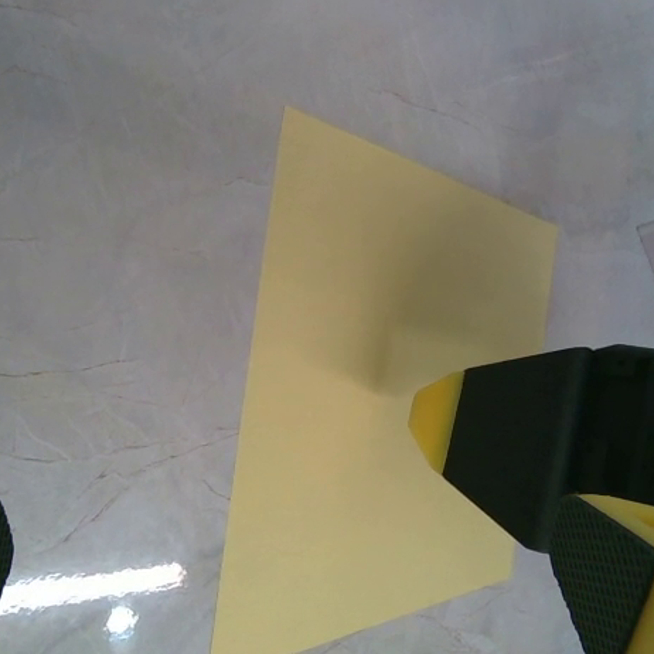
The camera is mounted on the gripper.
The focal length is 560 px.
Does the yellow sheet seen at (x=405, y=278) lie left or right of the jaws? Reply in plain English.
Measured against the claw, the yellow sheet seen at (x=405, y=278) lies right.

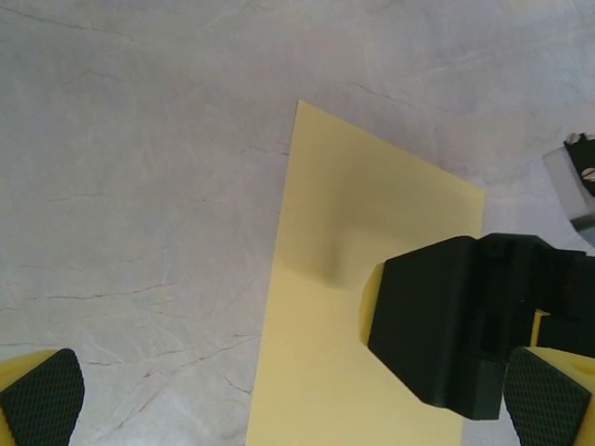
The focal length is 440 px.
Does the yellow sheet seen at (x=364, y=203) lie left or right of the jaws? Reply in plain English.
Measured against the claw, the yellow sheet seen at (x=364, y=203) lies right.

